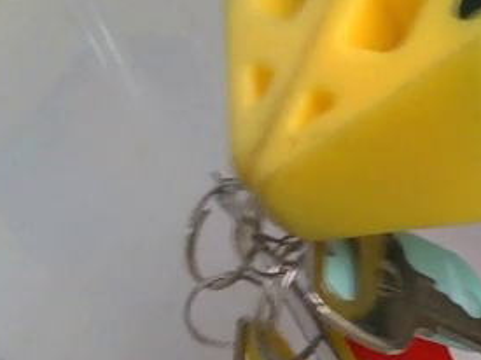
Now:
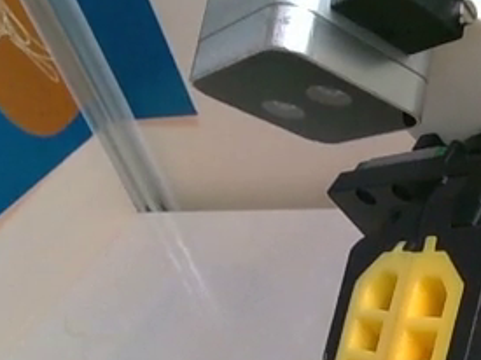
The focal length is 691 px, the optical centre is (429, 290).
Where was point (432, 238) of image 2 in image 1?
moved
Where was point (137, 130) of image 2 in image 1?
out of view
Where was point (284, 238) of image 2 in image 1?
[209, 0]
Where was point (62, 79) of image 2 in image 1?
out of view
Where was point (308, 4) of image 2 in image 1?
out of view
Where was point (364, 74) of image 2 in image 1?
out of view
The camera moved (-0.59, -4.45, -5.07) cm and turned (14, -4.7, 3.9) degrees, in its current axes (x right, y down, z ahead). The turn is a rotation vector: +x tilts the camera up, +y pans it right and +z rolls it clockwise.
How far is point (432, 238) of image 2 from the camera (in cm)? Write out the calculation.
In image 1: it moved, so can't triangulate
Estimated depth ≈ 16.6 cm
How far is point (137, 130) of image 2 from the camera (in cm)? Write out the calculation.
In image 1: out of view, so can't triangulate
Estimated depth ≈ 92.4 cm
